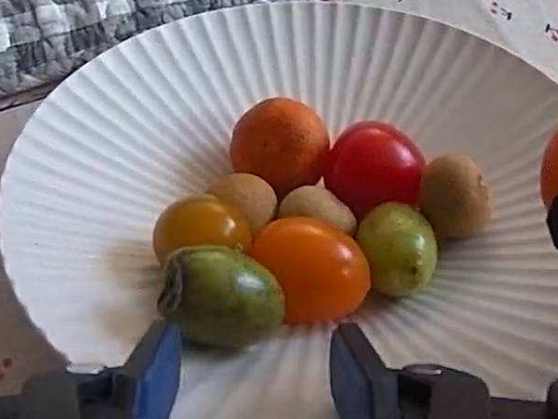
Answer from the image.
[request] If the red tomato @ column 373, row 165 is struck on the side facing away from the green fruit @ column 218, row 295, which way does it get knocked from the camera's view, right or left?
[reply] left
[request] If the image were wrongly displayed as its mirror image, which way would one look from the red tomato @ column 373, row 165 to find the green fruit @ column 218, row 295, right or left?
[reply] right
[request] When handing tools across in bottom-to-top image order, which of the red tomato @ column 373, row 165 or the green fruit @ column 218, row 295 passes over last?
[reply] the red tomato
